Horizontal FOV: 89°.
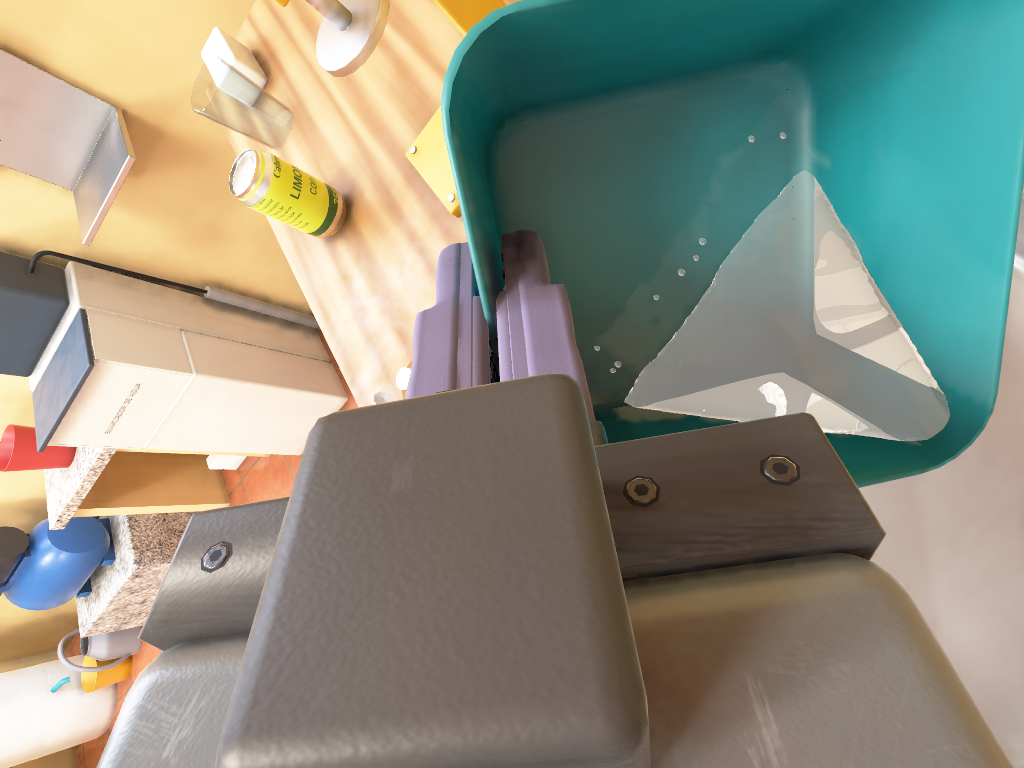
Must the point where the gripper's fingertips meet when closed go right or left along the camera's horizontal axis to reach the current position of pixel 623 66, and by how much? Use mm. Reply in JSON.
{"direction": "right", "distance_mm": 36}

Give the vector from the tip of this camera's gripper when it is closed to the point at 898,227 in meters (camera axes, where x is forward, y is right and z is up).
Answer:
(-0.002, 0.118, 0.015)

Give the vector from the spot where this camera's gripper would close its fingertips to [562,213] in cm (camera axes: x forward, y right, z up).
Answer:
(2.5, 2.2, 2.8)

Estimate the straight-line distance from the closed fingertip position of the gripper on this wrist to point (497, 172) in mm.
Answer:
43

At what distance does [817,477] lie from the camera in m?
0.07

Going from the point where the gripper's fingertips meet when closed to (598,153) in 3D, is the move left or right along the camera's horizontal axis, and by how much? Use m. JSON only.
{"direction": "right", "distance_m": 0.033}

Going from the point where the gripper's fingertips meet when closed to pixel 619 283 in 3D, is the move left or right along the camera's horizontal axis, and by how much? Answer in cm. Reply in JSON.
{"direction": "right", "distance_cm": 4.4}

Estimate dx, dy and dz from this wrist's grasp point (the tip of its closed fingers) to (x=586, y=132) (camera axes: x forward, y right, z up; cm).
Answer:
(1.8, 2.9, 5.2)

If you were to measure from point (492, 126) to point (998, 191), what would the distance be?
0.13 metres

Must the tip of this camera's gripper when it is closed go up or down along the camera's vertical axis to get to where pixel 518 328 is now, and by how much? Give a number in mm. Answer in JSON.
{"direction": "down", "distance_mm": 19}

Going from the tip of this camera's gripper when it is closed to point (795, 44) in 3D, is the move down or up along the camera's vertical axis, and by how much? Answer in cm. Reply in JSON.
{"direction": "up", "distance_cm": 7.2}

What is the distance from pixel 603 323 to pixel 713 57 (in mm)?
89

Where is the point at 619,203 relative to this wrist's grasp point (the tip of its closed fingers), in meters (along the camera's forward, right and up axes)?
(0.026, 0.042, 0.031)

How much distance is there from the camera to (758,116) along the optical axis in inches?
6.90

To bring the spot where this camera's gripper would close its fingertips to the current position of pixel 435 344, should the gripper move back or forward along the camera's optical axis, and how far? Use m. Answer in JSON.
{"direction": "back", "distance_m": 0.040}

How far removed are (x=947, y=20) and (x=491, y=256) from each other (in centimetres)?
12.4

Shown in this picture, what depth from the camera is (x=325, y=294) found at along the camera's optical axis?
662mm

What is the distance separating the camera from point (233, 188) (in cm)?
59.0

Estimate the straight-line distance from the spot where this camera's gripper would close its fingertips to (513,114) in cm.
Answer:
5.5

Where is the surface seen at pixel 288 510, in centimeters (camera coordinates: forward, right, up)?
(5.1, -2.2, -1.2)
